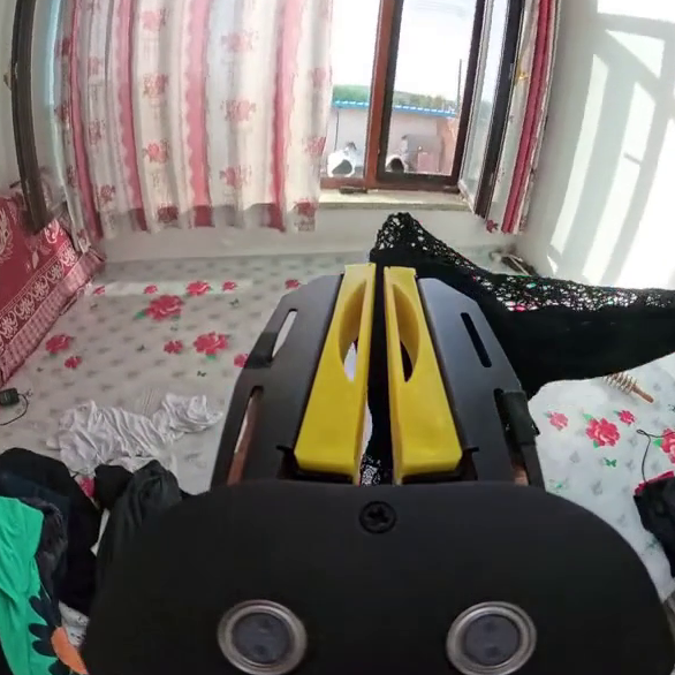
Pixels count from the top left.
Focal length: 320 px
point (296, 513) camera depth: 2 in
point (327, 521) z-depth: 2 in
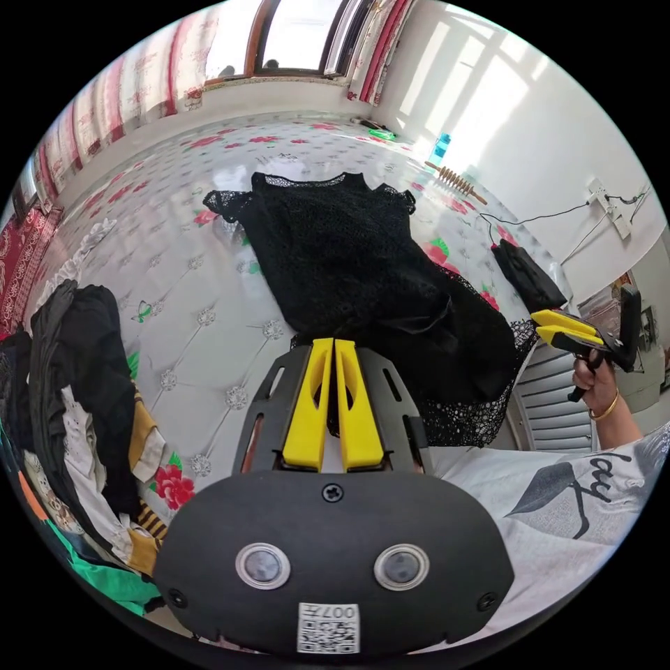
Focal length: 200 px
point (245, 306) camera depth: 12 in
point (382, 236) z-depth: 14 in
